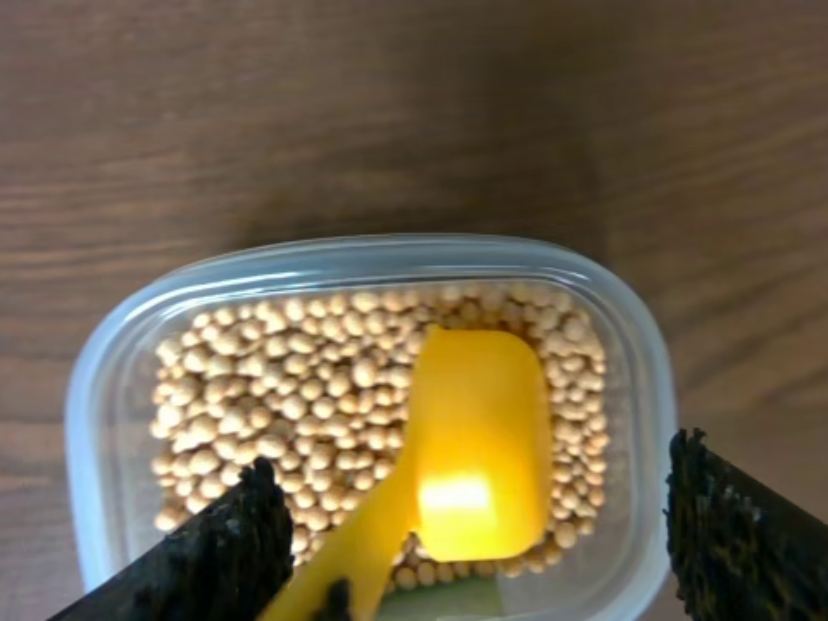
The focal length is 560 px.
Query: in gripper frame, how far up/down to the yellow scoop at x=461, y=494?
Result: It's 3.4 cm down in the gripper's frame.
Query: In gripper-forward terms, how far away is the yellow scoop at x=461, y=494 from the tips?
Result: About 4.1 cm along the axis.
